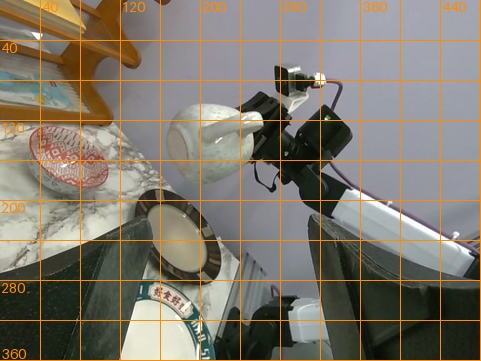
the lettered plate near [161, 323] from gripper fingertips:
0.365 meters
